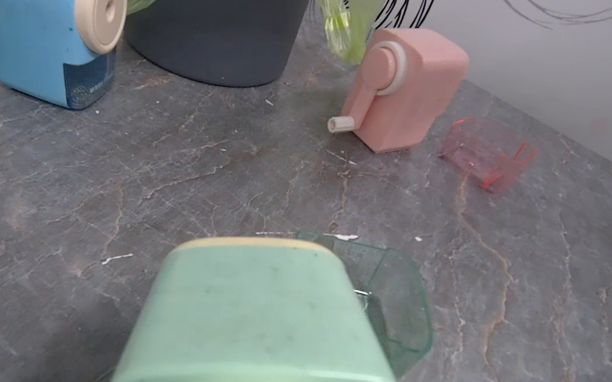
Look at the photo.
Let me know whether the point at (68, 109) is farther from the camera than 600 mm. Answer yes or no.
No

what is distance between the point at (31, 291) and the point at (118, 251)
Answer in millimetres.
41

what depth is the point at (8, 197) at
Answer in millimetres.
179

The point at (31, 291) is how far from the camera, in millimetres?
149

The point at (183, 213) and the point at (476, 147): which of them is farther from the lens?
point at (476, 147)

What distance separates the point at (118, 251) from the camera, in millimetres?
180

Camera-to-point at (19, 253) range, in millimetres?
159

